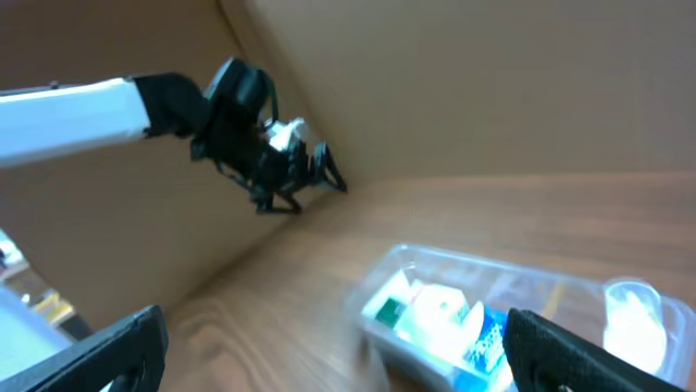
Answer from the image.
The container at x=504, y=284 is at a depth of 43 centimetres.
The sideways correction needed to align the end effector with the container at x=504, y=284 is 19 centimetres right.
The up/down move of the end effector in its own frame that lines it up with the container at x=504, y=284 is 21 centimetres down.
